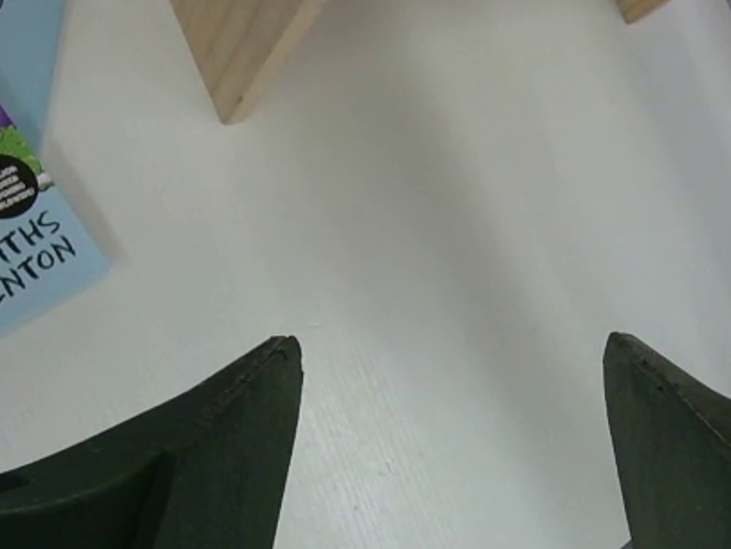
[request] ok so the spot at 11,96 and the spot at 522,477, which one is further away from the camera in this shot
[reply] Seen from the camera, of the spot at 11,96 and the spot at 522,477 the further one is the spot at 522,477.
[request] Depth estimate for the spot at 598,62, please. I need it in cm.
[reply] The camera is separated from the spot at 598,62 by 58.4 cm.
[request] How far off is the spot at 576,511 from whoever took this picture (cm)?
[reply] Looking through the camera, the spot at 576,511 is about 49.0 cm away.
[request] Which one is more distant from the lens: the spot at 291,322 or the spot at 459,38?
[reply] Ranking the spot at 291,322 and the spot at 459,38 by depth, the farther comes out as the spot at 459,38.
